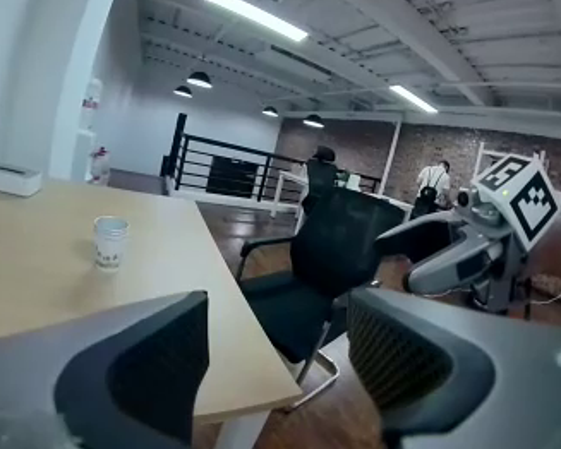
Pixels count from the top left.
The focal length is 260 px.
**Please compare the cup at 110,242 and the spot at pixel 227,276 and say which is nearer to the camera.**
The cup at 110,242.

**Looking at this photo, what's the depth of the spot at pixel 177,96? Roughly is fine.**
4.3 metres.

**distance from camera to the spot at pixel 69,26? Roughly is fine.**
0.8 metres.

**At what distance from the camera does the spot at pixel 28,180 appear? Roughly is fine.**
0.6 metres.

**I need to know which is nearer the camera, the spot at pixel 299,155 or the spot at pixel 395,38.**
The spot at pixel 395,38.

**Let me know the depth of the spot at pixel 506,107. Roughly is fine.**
2.8 metres.

